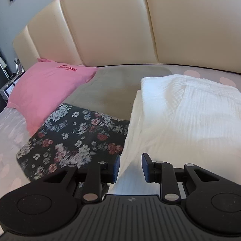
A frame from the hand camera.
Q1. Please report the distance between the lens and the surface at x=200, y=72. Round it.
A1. approx. 48cm

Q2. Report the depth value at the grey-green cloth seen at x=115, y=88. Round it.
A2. approx. 41cm

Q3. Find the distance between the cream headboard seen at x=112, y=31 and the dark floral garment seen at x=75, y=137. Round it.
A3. approx. 56cm

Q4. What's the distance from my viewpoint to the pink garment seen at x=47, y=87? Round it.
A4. approx. 54cm

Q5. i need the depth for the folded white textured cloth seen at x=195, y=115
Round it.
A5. approx. 21cm

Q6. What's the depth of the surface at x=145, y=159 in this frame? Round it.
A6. approx. 12cm

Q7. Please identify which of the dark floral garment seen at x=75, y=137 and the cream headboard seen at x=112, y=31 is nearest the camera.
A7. the dark floral garment

